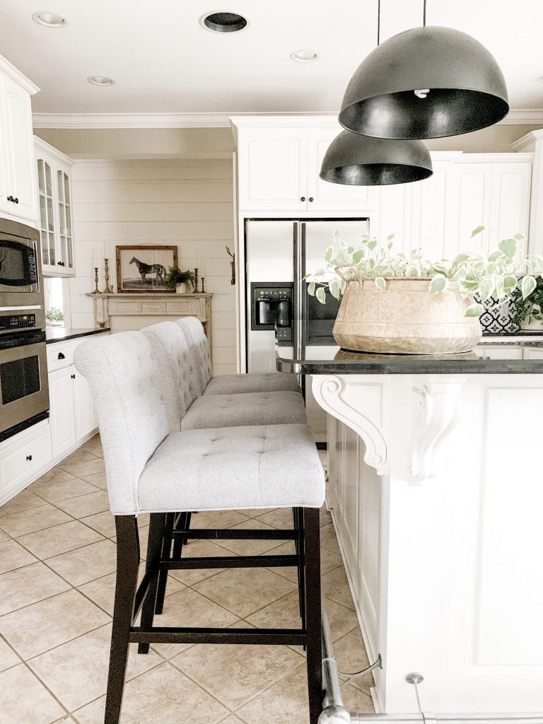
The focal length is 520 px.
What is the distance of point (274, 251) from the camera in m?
3.86

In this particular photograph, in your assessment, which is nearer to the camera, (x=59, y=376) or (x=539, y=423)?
(x=539, y=423)

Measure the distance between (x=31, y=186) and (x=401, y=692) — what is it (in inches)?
131

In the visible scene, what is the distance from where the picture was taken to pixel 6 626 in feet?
6.00

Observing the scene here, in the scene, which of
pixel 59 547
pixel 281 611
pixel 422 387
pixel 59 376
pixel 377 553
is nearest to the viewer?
pixel 422 387

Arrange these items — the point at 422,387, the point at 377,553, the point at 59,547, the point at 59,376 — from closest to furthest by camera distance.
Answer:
1. the point at 422,387
2. the point at 377,553
3. the point at 59,547
4. the point at 59,376

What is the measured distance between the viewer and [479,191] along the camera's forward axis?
13.7 feet

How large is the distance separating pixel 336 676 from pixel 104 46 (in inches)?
140

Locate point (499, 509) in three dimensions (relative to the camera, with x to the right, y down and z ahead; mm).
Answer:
(572, 370, 1295)

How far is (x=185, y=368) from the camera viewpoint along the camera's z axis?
2.15 meters

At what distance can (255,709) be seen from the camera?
1435mm

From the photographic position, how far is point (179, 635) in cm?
131

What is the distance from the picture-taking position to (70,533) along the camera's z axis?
258 cm

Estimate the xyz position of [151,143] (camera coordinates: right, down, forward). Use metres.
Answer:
(-1.03, -1.88, 4.45)

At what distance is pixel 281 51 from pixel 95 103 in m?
1.72

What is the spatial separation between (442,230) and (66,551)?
346 cm

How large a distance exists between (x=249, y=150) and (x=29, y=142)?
1477 mm

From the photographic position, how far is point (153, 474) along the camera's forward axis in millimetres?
1292

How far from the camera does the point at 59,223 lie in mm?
4527

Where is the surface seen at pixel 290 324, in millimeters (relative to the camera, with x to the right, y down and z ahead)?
(147, -287, 3910)

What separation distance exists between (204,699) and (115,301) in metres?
4.48

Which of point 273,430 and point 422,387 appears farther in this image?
point 273,430

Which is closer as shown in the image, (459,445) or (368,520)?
(459,445)
